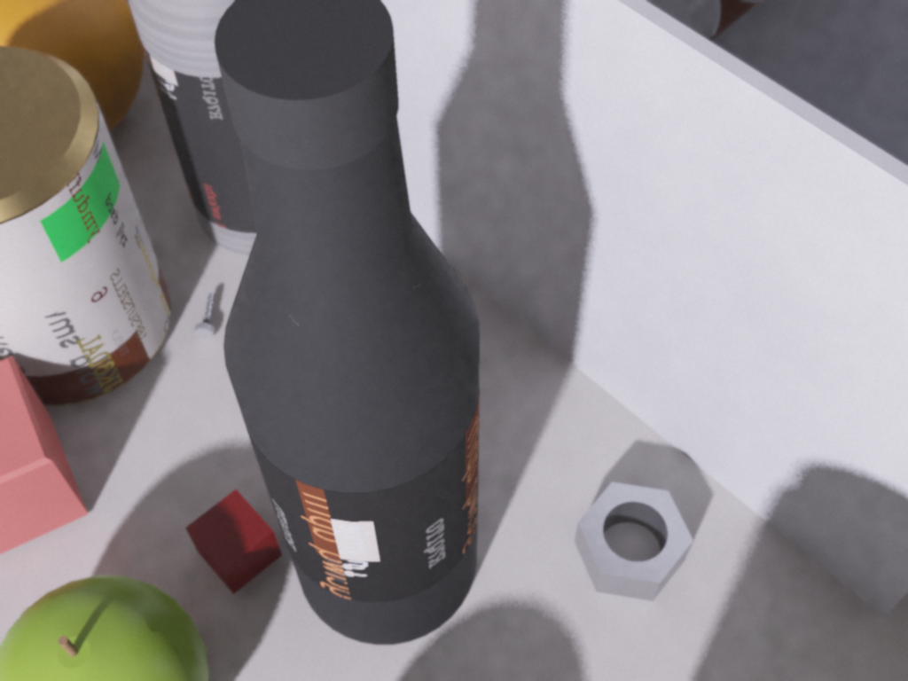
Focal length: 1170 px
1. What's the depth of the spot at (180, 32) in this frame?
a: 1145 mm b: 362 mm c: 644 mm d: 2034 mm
b
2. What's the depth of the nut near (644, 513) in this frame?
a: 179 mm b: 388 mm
b
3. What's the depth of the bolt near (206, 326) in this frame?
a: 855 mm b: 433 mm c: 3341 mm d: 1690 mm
b
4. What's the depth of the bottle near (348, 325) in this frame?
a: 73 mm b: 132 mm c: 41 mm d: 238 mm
d
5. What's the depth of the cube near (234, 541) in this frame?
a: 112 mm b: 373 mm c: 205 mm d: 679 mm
b
